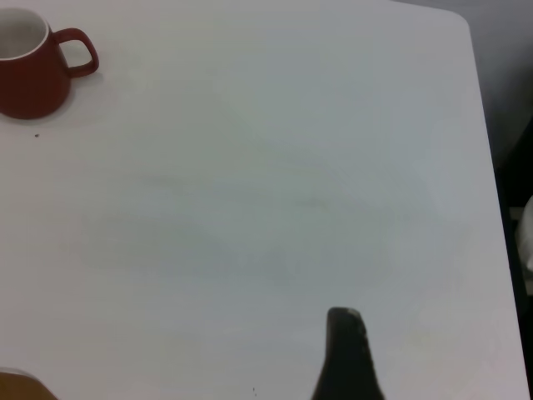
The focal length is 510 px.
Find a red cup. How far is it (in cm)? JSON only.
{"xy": [32, 73], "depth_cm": 49.2}
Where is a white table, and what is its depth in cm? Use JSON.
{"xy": [266, 200], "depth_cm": 52.7}
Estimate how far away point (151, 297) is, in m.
0.46
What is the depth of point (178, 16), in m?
0.65
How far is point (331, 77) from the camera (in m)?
0.62
